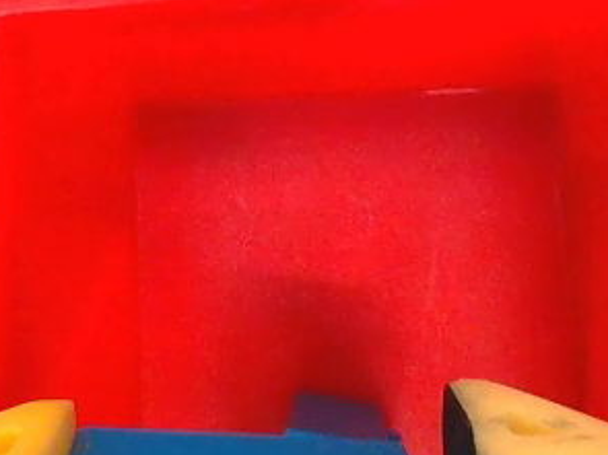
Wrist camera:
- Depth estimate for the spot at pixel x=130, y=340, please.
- 18.1cm
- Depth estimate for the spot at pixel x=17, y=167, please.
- 12.1cm
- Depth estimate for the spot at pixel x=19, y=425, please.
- 8.4cm
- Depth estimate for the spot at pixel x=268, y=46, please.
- 13.4cm
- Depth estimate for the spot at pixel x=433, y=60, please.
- 15.4cm
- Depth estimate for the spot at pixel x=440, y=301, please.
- 18.6cm
